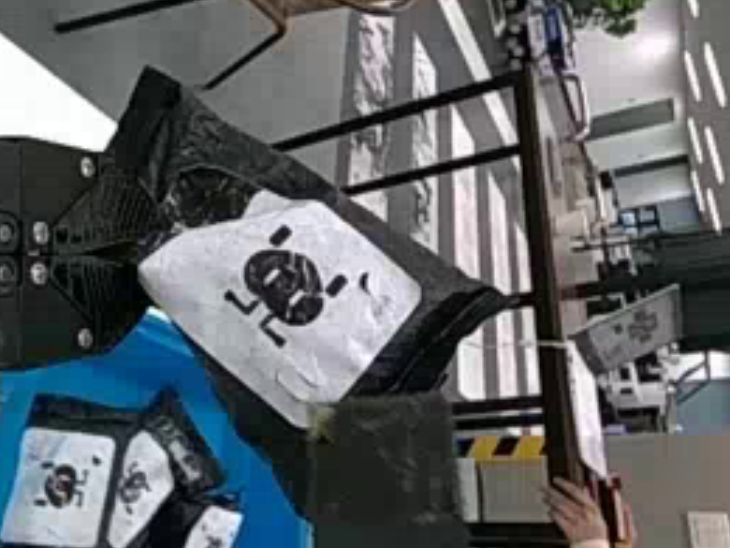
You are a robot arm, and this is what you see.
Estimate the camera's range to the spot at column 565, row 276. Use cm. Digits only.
148.2

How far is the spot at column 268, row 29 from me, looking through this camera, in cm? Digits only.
230.0

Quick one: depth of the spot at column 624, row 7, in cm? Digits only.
787.7

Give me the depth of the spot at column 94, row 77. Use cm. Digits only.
149.3

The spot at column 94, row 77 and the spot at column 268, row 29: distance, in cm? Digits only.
97.4

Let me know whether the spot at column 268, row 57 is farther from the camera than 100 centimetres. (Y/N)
Y

